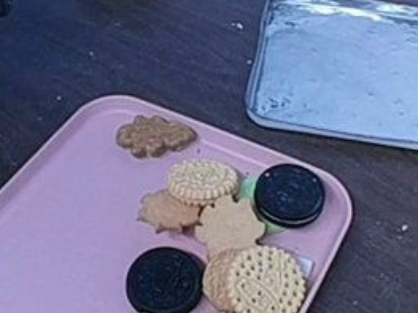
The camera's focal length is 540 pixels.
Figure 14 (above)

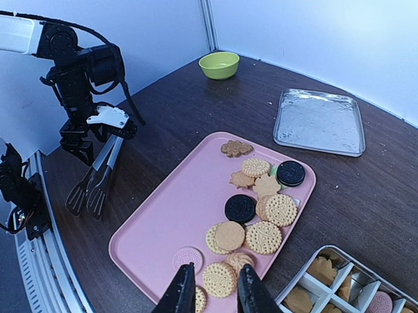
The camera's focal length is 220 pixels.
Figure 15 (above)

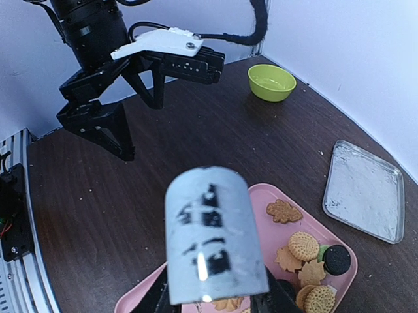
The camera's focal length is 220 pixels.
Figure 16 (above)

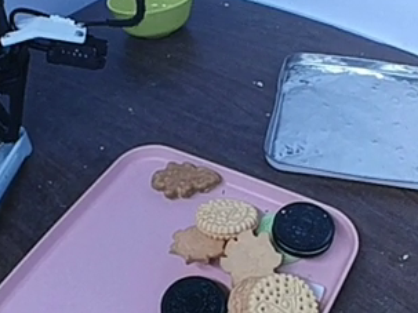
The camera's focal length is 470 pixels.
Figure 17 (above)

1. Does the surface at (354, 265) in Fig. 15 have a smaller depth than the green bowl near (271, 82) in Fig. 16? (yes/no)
yes
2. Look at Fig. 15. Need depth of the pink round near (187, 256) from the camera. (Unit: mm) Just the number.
285
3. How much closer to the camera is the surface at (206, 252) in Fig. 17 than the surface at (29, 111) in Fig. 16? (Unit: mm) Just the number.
67
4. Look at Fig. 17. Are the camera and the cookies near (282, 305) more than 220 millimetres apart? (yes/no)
yes
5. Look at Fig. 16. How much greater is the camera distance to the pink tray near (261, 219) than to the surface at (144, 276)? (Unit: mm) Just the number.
58
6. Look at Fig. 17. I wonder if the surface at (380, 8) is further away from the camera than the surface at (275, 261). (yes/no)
yes
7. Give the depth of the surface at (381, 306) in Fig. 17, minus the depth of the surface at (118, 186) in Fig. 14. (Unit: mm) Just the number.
-69
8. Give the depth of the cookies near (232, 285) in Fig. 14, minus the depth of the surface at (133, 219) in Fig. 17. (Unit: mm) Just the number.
-75
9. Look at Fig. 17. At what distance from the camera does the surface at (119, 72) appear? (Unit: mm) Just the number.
549
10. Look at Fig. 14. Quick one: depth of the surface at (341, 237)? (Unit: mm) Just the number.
331
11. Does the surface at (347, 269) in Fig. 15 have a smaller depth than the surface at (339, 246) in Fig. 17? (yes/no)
yes
